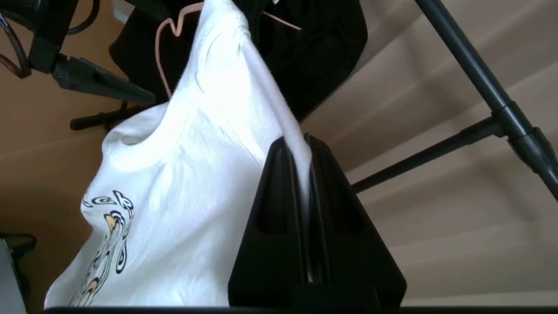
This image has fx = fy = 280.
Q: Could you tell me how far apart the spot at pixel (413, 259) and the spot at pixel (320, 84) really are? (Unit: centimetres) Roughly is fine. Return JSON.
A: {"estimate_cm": 56}
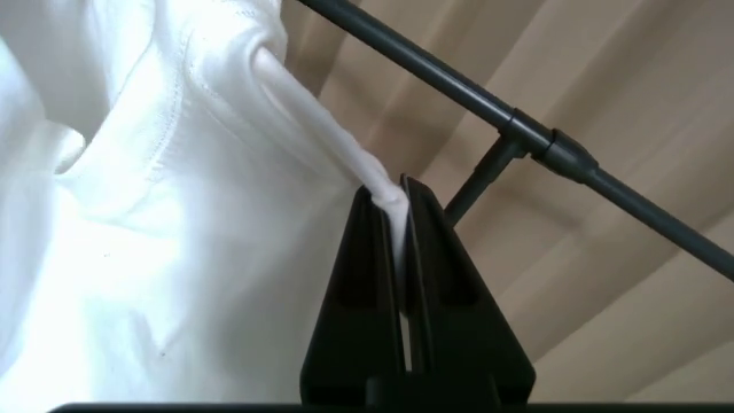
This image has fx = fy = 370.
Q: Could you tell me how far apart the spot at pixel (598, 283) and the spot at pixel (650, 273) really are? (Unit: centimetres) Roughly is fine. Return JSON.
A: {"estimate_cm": 7}
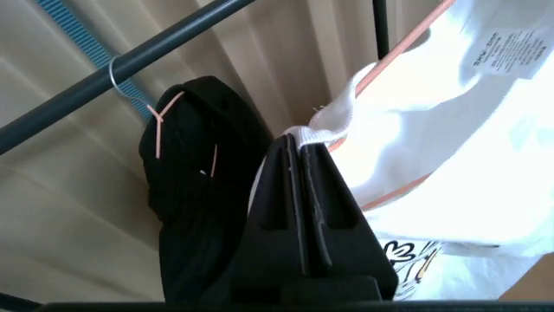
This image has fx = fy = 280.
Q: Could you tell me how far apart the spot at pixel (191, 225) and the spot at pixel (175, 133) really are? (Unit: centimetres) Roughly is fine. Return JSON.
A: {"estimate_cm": 15}
